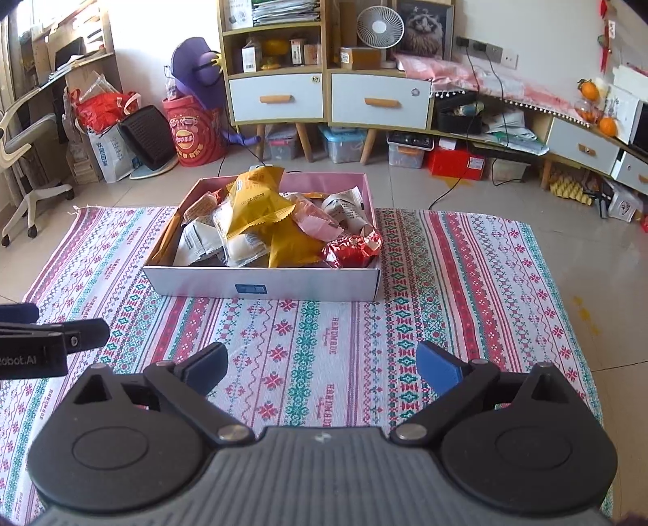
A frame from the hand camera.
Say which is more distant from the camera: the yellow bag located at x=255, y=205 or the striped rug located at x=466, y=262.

The more distant is the striped rug.

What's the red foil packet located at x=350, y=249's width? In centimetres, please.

Maybe 3.1 centimetres.

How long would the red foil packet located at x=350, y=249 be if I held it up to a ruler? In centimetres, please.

Roughly 5.8 centimetres at its longest.

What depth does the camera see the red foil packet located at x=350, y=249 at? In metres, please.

Its depth is about 0.284 metres.

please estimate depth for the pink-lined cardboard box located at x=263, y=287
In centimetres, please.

It's about 29.6 centimetres away.

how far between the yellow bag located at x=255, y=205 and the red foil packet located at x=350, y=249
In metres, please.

Around 0.102 metres.

